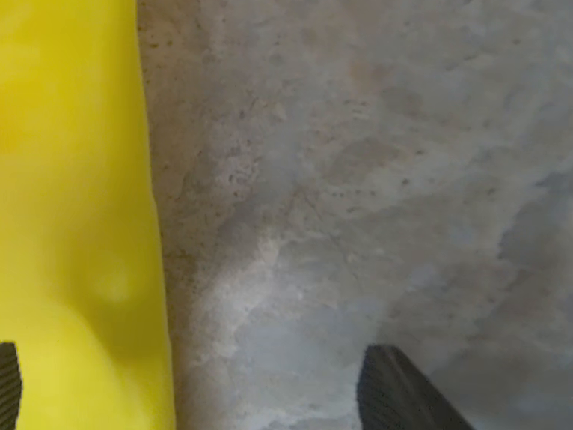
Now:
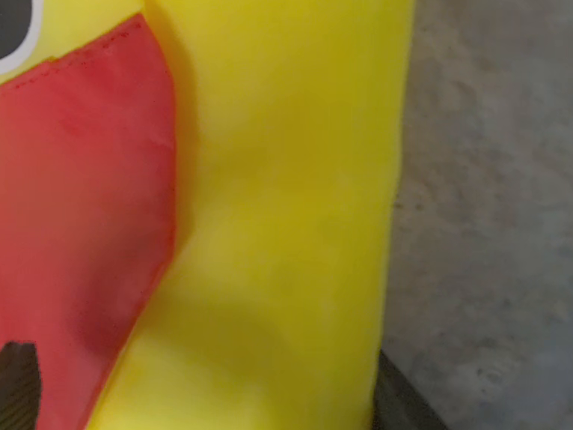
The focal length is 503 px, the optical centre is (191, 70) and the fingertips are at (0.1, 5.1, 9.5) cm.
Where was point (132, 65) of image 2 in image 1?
out of view
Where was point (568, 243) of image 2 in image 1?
[278, 51]
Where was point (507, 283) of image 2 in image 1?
[240, 95]
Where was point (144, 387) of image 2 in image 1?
out of view
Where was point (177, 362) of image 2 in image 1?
out of view
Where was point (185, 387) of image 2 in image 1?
out of view
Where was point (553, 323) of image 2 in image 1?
[276, 123]
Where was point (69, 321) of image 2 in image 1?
out of view
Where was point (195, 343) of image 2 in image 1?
out of view
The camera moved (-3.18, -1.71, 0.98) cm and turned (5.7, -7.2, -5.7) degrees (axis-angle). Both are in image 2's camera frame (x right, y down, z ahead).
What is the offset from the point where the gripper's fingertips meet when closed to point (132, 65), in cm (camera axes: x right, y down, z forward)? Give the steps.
In image 1: out of view, so can't triangulate
Depth by eye ≈ 9.6 cm
Right of the camera = (x - centre x) × depth / focal length = (132 - 191) × 9.6 / 503 = -1.1 cm
Down from the camera = (y - centre y) × depth / focal length = (65 - 70) × 9.6 / 503 = -0.1 cm
Offset = (right, down, depth) - fingertips = (-1.1, -0.1, 9.6) - (0.1, 5.1, 9.5) = (-1.2, -5.2, 0.1) cm
Between the fingers? no
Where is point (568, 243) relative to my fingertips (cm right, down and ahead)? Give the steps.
In image 1: (278, 51)
Lens distortion: small
With the camera's turn undone = (278, 51) rotated by (-5.7, 7.2, 5.7) degrees = (344, 114)
Disparity in x = 344 - 568 = -224 px
Pixels from centre = 344 - 191 = 153 px
Depth = (focal length × move right - pixels from centre × move ahead) / disparity = (503 × (-3.18) - 153 × 0.98) / (-224) = (-1599.54 - 149.94) / (-224) = -1749.48 / (-224) = 7.8 cm
Right of the camera ≈ 5.9 cm
Down from the camera ≈ 2.5 cm
Offset = (right, down, depth) - fingertips = (5.9, 2.5, 7.8) - (0.1, 5.1, 9.5) = (5.8, -2.6, -1.7) cm
Between the fingers? no
